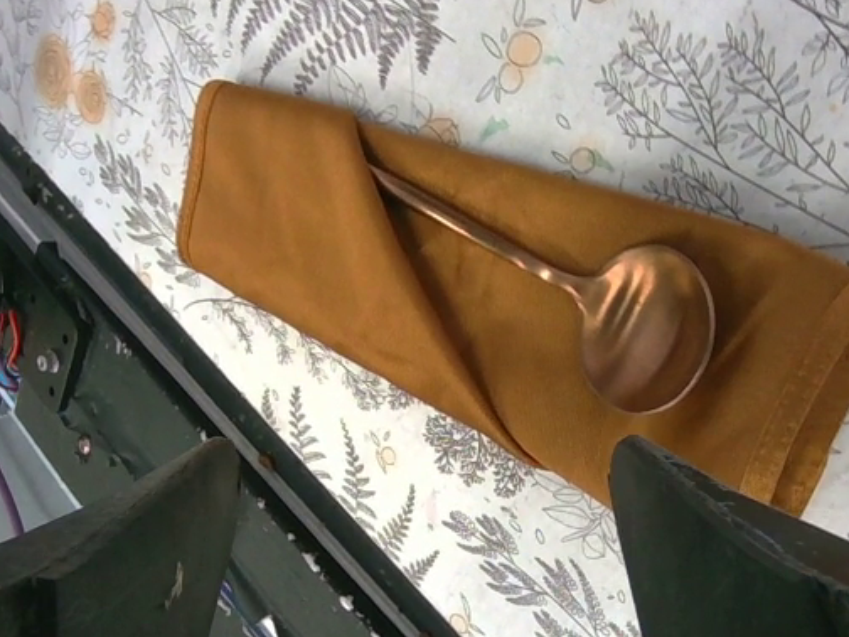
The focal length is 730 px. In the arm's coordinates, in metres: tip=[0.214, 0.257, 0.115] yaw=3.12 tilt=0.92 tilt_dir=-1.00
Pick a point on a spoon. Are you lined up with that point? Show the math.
Spoon: pixel (646, 302)
Where the gripper would land if lowered straight down: (599, 385)
Offset right in the image ≈ 0.012 m
Offset up in the image ≈ 0.025 m
Image right, in the arm's axes = (cos(yaw), sin(yaw)) = (cos(3.12), sin(3.12)) = (-1.000, 0.022)
Image up, in the arm's axes = (-sin(yaw), cos(yaw)) = (-0.022, -1.000)
Move = offset right × image right + offset up × image up = 0.012 × (-1.000, 0.022) + 0.025 × (-0.022, -1.000) = (-0.013, -0.025) m
New position = tip + move = (0.214, 0.257) + (-0.013, -0.025) = (0.201, 0.232) m
Length of the move = √((-0.013)² + (-0.025)²) = 0.028 m
Lined up (within 0.02 m)? 0.028 ≥ 0.02, so no
